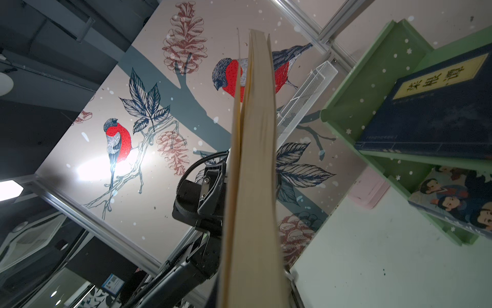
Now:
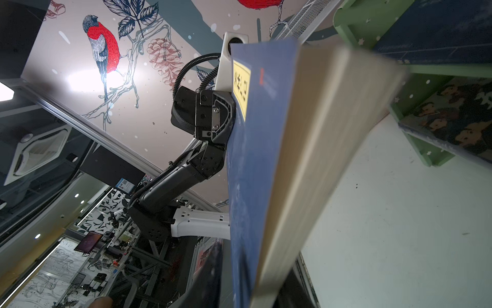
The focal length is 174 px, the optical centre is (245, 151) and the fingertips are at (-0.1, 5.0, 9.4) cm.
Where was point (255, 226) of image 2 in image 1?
out of view
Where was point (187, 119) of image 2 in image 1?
[190, 210]
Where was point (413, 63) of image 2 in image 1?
[404, 153]
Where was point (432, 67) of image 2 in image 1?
[424, 157]
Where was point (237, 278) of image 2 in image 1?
out of view
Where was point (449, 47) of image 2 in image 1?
[433, 142]
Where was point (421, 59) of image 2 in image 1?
[411, 151]
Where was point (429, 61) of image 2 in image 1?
[420, 153]
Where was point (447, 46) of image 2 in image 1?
[430, 140]
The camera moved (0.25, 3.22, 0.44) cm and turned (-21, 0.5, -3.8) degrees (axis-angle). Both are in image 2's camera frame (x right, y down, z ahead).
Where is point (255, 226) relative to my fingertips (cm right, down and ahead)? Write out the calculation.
In image 1: out of view, so can't triangulate
Estimated depth: about 6.9 cm
Right of the camera: about 0.4 cm
Down from the camera: about 2.8 cm
From the fingertips = (right, down, depth) - fingertips = (0.4, 2.8, 6.9) - (-0.1, 5.0, 9.4) = (0.5, -2.2, -2.5) cm
If I closed now, would that point be between the fingertips? no
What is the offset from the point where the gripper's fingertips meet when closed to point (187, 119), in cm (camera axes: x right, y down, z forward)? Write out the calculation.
In image 1: (190, 210)
Lens distortion: small, but non-square pixels can throw off triangulation
Estimated depth: about 32.0 cm
Right of the camera: about -10.6 cm
Down from the camera: about -5.4 cm
From the fingertips = (right, down, depth) - fingertips = (-10.6, -5.4, 32.0) - (-0.1, 5.0, 9.4) = (-10.5, -10.4, 22.6) cm
If I closed now, would that point be between the fingertips? no
